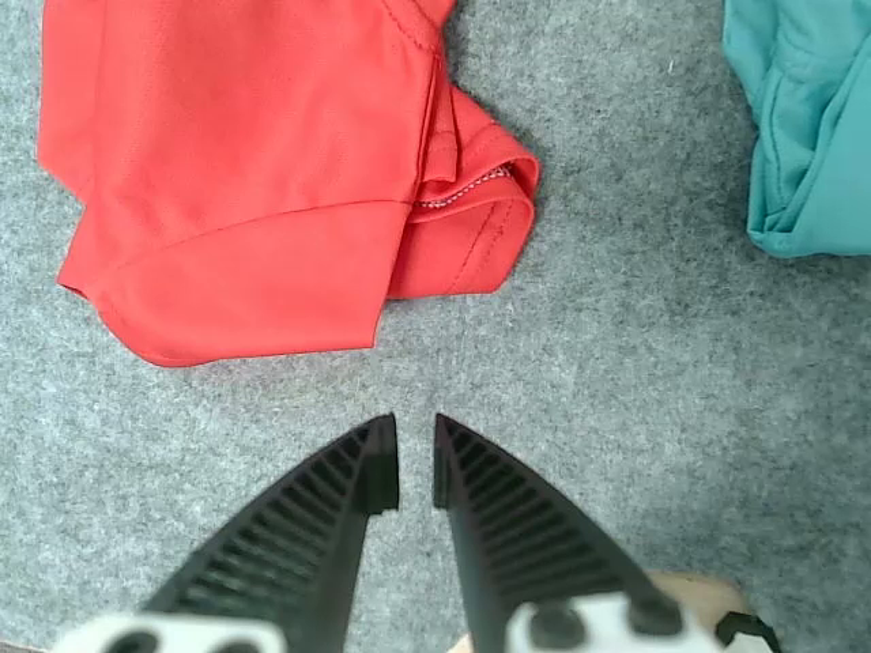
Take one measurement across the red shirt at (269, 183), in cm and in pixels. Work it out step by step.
True span ≈ 19.7 cm
Edges: (61, 183), (536, 183)
Span in pixels = 536 - 61 = 475 px
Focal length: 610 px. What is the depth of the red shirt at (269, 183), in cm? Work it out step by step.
Depth = focal length * true span / span in pixels = 610 * 19.7 / 475 = 25.3 cm
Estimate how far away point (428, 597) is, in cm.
25.6
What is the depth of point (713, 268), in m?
0.226
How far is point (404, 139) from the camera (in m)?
0.215
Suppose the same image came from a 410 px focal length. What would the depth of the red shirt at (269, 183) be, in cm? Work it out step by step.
Depth = focal length * true span / span in pixels = 410 * 19.7 / 475 = 17.0 cm
